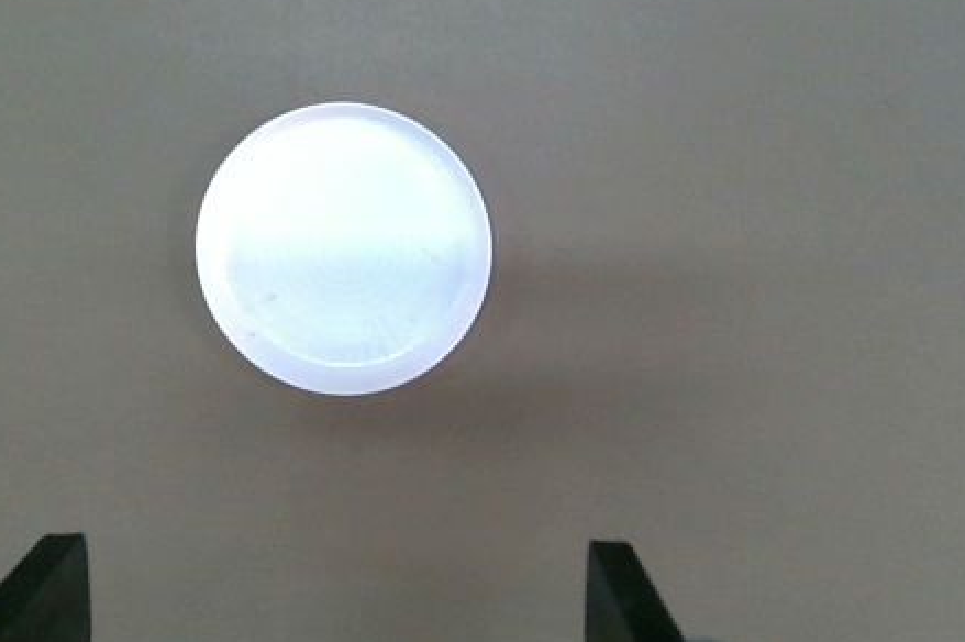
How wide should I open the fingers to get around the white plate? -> 182 mm
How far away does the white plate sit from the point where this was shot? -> 538 mm
